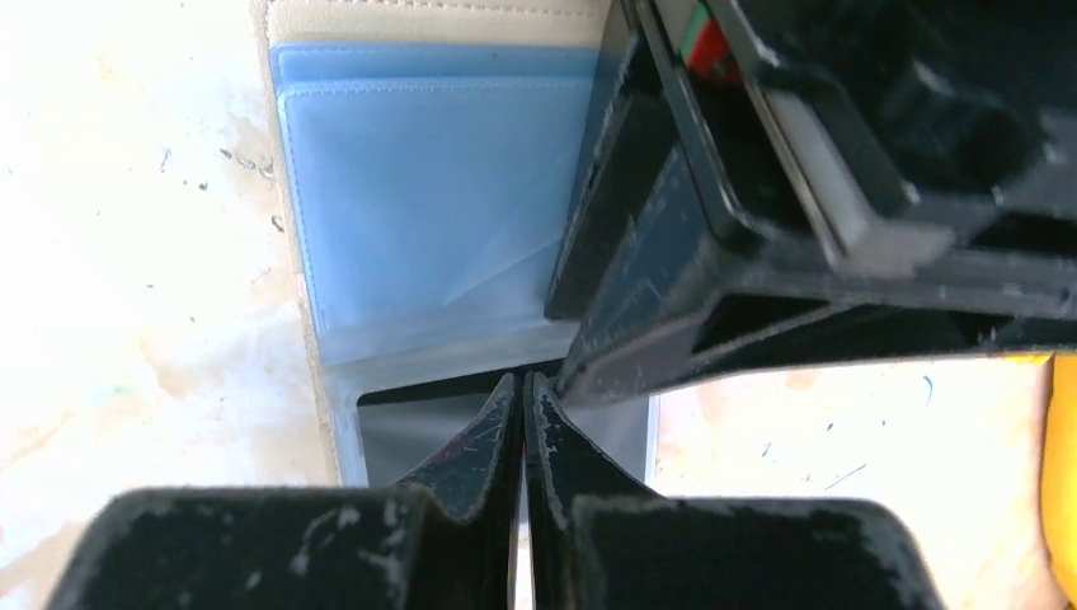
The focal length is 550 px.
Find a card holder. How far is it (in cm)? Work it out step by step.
Position in the image: (432, 132)
Edge pixels: (433, 45), (433, 348)
Size in the image = 348 - 45 = 303 px
Actual size ≈ 7.4 cm
Depth = focal length * actual size / size in the image = 550 * 7.4 / 303 = 13.4 cm
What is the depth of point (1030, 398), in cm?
29.1
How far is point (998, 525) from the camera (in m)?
0.342
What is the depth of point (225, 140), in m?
0.113
